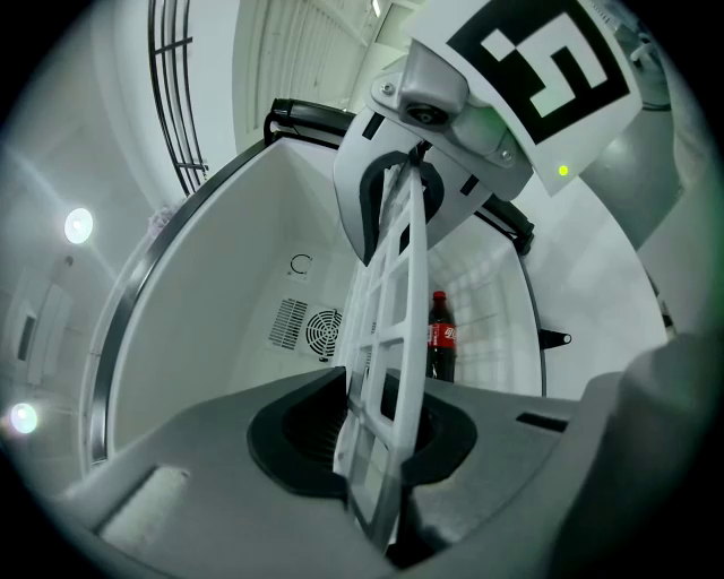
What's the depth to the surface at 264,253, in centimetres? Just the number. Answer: 25.7
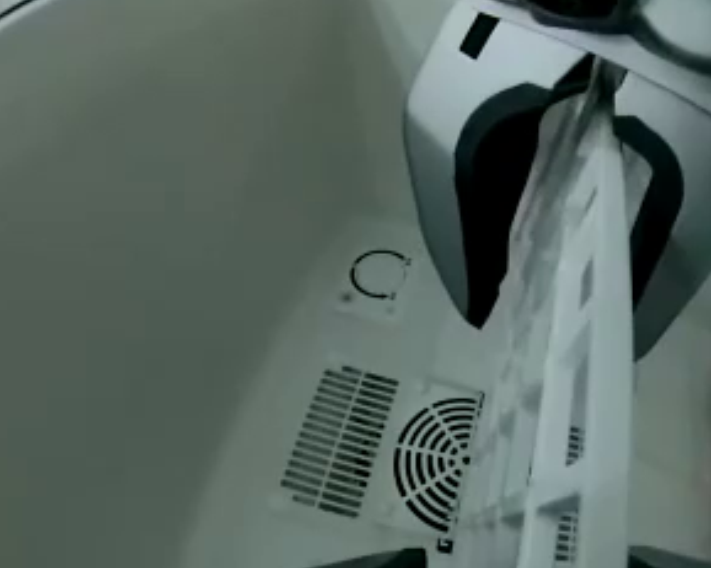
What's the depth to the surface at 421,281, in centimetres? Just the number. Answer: 28.0
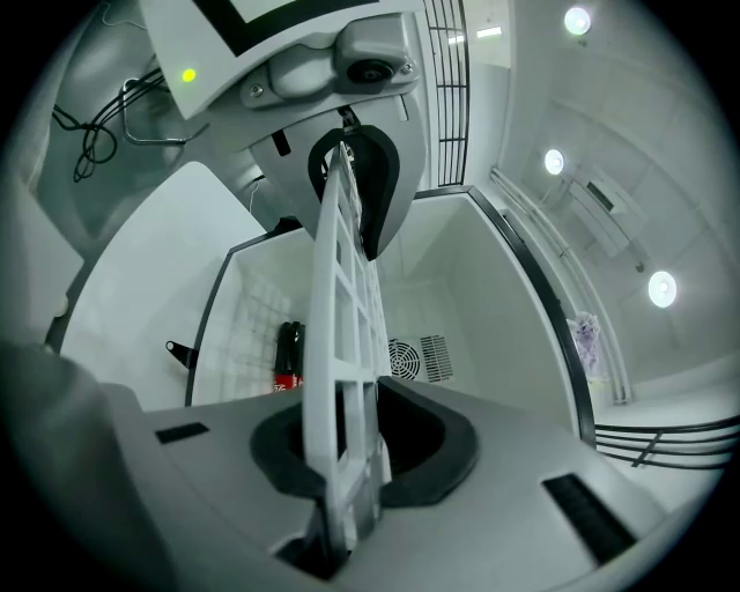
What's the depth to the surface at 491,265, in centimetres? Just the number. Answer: 19.1
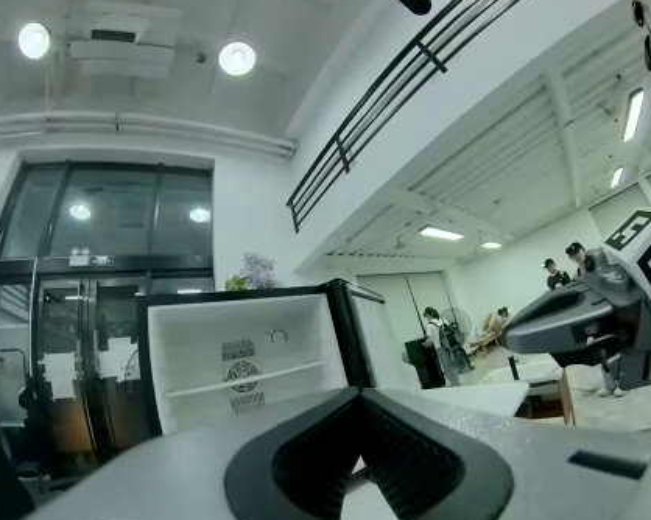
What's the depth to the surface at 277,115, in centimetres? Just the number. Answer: 431.0
